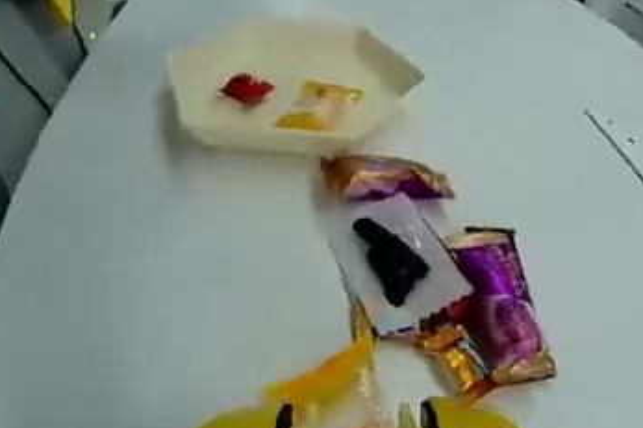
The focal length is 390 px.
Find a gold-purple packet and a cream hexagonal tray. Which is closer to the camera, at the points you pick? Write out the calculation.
Gold-purple packet: pixel (388, 178), depth ≈ 24.0 cm
Cream hexagonal tray: pixel (384, 73), depth ≈ 33.7 cm
Depths: 24.0 < 33.7
Closer to the camera: gold-purple packet
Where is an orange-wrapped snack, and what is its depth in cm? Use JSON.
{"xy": [315, 106], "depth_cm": 26.3}
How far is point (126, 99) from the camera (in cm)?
29.9
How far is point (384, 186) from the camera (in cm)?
23.9
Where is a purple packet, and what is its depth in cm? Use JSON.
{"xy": [501, 317], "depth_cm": 17.8}
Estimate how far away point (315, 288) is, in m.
0.207
